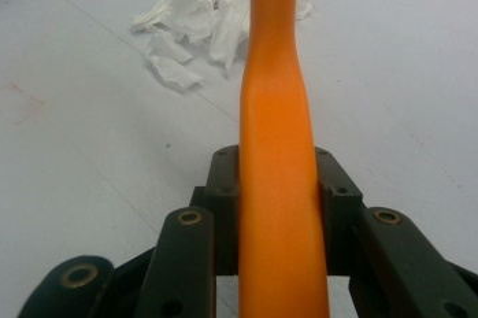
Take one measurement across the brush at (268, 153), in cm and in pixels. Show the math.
Physical span ≈ 2.2 cm
Edge pixels: (239, 153), (314, 153)
Span in pixels = 314 - 239 = 75 px
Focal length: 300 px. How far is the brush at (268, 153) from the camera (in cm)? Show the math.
Distance = focal length · physical span / span in pixels = 300 · 2.2 / 75 = 8.8 cm
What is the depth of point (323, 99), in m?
0.23
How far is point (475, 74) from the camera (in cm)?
24.1
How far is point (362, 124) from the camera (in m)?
0.22
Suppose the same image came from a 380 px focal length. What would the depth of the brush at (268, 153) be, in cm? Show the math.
Distance = focal length · physical span / span in pixels = 380 · 2.2 / 75 = 11.1 cm
